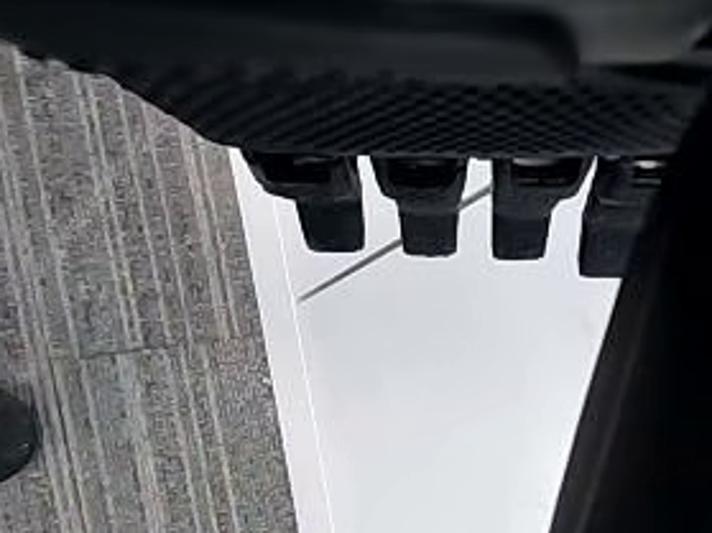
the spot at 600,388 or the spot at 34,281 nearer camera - the spot at 600,388
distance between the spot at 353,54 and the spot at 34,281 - 567 millimetres
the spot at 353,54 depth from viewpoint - 60 millimetres
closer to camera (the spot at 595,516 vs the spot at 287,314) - the spot at 595,516
